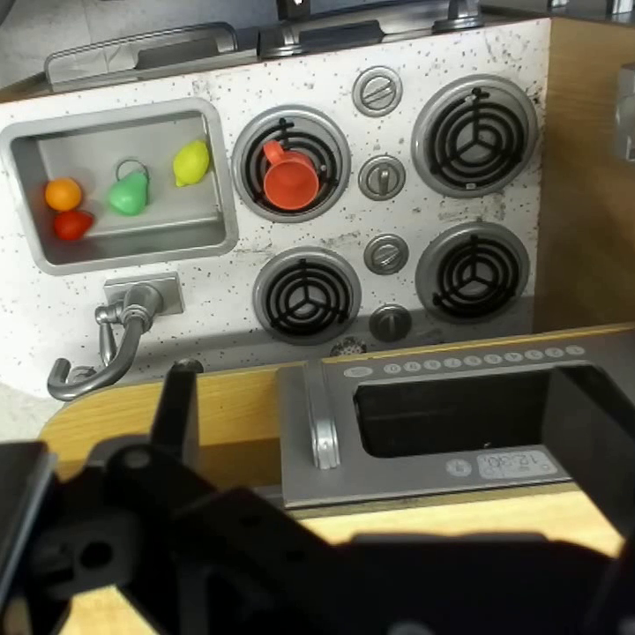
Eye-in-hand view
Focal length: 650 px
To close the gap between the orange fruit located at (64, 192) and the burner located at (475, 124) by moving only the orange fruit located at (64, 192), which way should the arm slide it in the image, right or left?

right

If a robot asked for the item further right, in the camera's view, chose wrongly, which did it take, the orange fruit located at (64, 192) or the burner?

the orange fruit

